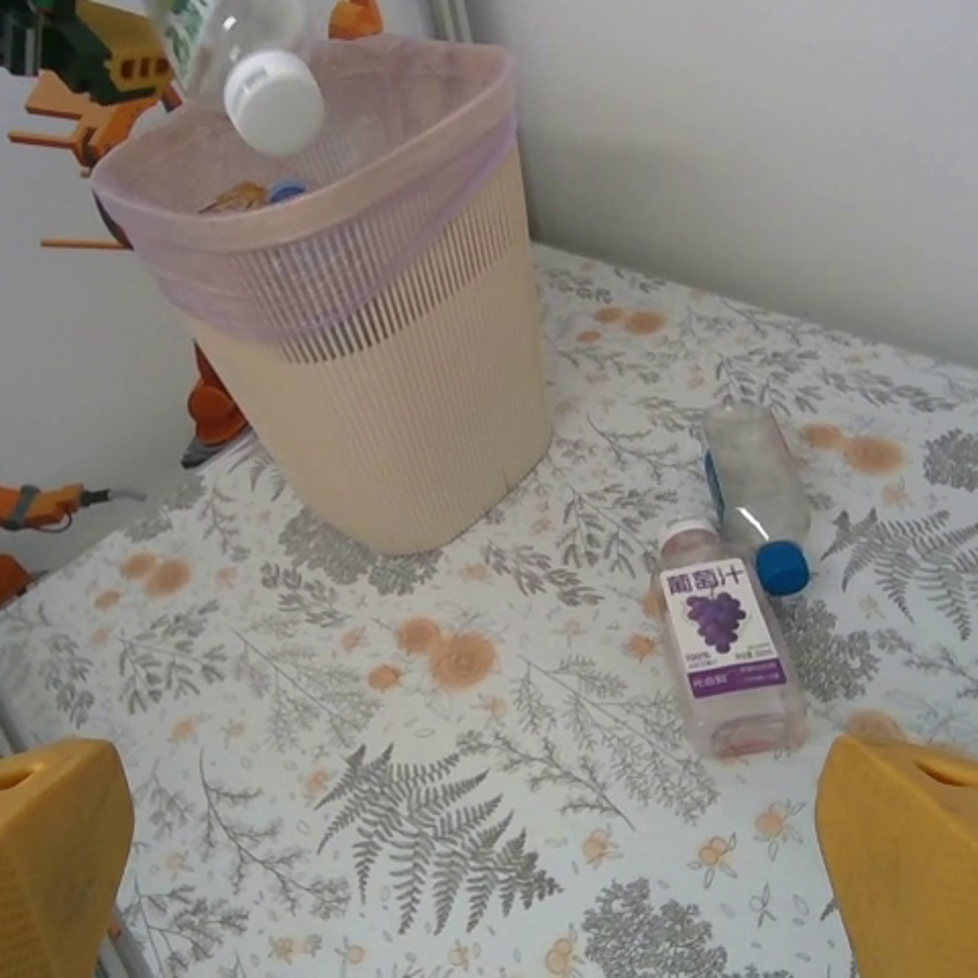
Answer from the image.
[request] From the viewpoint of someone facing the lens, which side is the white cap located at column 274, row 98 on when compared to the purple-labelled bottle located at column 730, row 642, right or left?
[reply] right
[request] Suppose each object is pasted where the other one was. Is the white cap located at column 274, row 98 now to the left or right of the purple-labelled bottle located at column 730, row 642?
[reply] right
